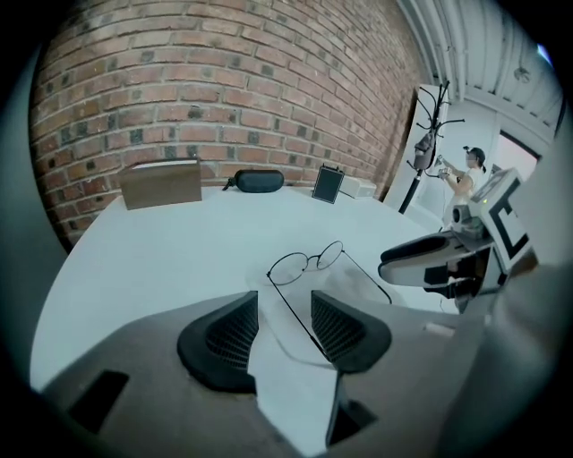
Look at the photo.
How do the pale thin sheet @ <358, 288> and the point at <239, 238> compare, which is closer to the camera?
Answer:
pale thin sheet @ <358, 288>
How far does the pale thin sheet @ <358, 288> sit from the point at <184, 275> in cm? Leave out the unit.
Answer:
25.9
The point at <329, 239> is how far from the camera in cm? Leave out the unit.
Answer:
29.2
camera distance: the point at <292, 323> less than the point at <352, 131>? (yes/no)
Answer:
yes
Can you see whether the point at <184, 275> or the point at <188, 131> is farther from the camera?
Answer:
point at <188, 131>
